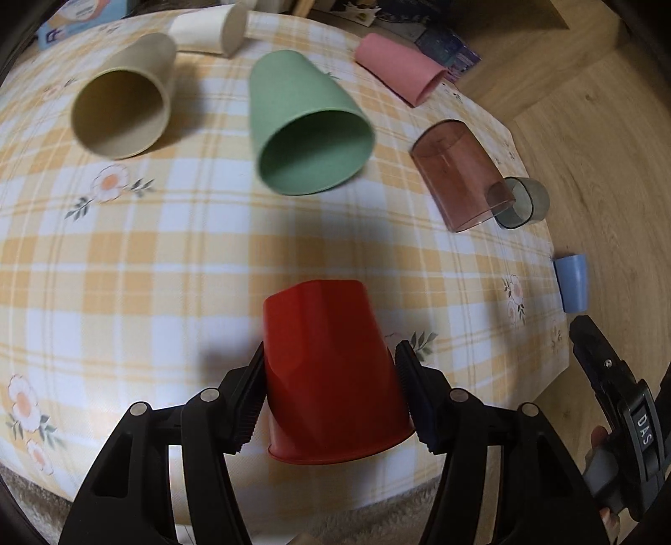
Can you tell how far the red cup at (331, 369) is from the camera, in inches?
3.3 inches.
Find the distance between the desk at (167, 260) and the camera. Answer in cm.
12.3 centimetres.
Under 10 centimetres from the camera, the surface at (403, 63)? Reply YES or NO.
NO.
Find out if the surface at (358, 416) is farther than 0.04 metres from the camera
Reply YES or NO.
YES.
